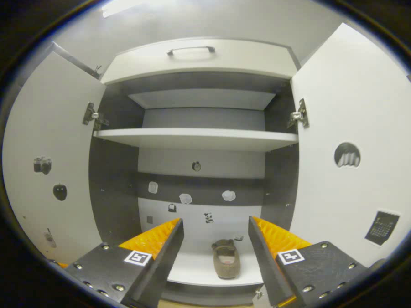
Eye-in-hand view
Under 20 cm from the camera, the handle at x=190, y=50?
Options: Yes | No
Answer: No
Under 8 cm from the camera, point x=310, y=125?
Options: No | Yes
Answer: No
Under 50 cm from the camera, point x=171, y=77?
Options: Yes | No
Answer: Yes
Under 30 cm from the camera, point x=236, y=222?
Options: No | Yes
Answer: No
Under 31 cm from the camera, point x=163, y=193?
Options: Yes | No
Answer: No
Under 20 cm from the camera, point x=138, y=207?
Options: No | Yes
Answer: No
